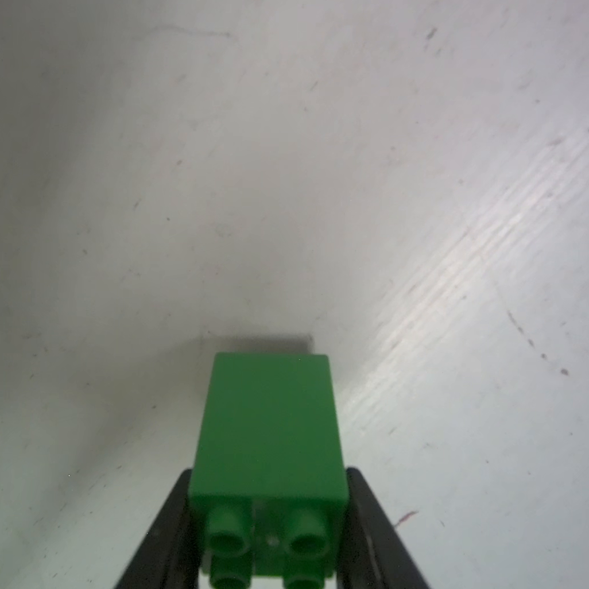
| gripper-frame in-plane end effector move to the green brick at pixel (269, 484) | left 1mm / up 18mm |
